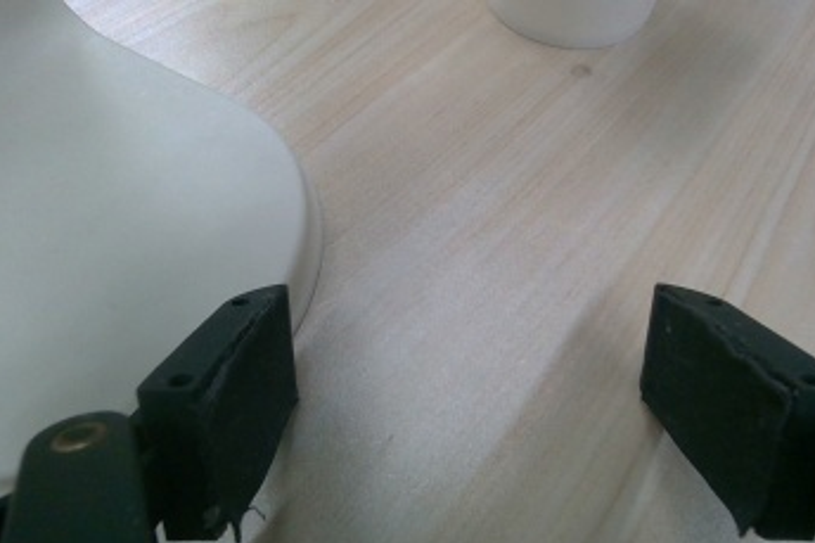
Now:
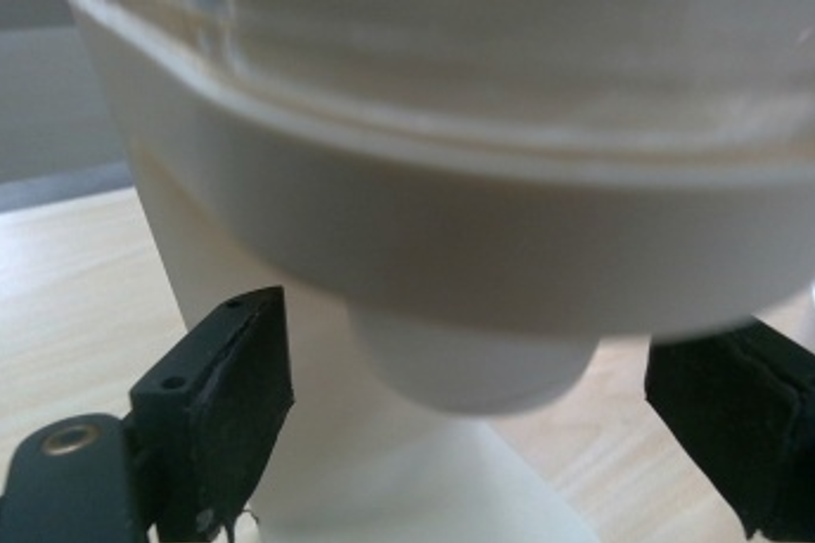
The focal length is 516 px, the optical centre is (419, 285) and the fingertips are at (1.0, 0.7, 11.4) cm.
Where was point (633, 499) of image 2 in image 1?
[337, 82]
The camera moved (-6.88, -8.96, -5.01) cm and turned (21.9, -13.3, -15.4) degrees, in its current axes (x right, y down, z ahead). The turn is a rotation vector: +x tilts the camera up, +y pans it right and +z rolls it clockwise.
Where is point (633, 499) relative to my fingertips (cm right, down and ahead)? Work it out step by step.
Match in image 1: (337, 82)
Lens distortion: small
Without the rotation = (337, 82) rotated by (-21.9, 13.3, 15.4) degrees = (486, 290)
Disparity in y = 290 − 499 = -209 px
Pixels from centre = 290 − 285 = 5 px
Depth = (focal length × move down − pixels from centre × move ahead) / disparity = (516 × (-8.96) − 5 × (-5.01)) / (-209) = (-4623.36 − (-25.05)) / (-209) = -4598.31 / (-209) = 22.0 cm
Right of the camera = (x − centre x) × depth / focal length = (633 − 419) × 22.0 / 516 = 9.1 cm
Down from the camera = (y − centre y) × depth / focal length = (499 − 285) × 22.0 / 516 = 9.1 cm
Offset = (right, down, depth) − fingertips = (9.1, 9.1, 22.0) − (1.0, 0.7, 11.4) = (8.1, 8.4, 10.6) cm
Is that point where the fingertips would close? no
